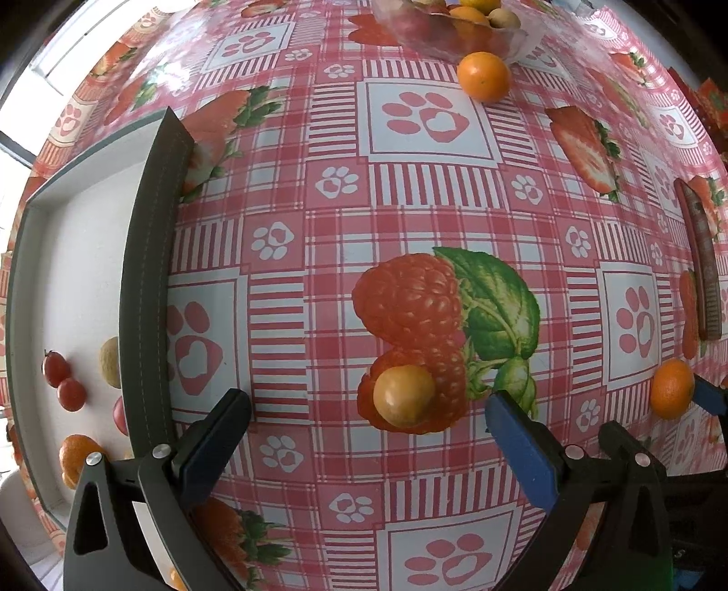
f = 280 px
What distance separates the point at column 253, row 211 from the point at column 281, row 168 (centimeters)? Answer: 2.6
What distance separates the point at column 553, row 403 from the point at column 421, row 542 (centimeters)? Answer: 9.5
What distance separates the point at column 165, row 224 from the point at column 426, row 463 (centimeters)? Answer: 16.9
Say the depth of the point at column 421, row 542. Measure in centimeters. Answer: 10.2
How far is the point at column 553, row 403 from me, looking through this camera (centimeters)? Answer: 11.0
